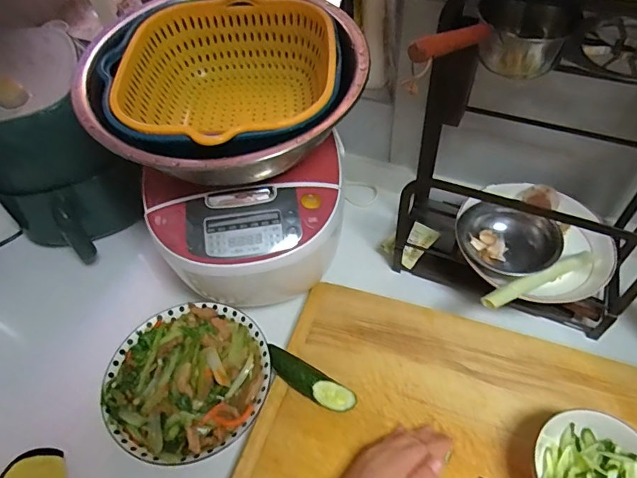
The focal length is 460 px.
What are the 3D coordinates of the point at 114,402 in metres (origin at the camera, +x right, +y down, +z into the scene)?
(-0.236, 0.189, 0.547)

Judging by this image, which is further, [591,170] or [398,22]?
[591,170]

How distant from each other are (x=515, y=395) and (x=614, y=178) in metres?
0.365

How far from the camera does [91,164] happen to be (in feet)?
2.225

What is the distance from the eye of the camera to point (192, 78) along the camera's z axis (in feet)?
1.983

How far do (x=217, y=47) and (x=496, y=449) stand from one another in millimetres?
602

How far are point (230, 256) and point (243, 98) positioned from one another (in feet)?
0.717

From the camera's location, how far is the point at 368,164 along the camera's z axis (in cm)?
77.8

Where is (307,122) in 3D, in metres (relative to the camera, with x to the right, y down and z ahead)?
(-0.010, -0.116, 0.449)

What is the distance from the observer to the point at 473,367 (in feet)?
1.932

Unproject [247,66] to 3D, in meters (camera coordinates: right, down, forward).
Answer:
(-0.095, -0.232, 0.609)

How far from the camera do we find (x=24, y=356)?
2.458 ft

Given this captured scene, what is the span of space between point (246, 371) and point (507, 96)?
597mm

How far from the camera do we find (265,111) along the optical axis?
57.5 cm

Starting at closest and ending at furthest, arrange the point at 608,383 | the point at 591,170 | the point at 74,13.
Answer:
the point at 608,383 → the point at 591,170 → the point at 74,13

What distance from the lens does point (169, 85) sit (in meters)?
0.574

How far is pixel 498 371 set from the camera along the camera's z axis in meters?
0.585

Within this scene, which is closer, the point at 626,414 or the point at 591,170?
the point at 626,414

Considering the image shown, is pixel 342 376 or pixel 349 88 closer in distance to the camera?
pixel 349 88

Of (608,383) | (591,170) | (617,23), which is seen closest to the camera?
(617,23)

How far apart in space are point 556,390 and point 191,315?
0.473 metres

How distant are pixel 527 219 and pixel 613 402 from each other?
0.240m

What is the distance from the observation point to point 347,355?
2.001 ft
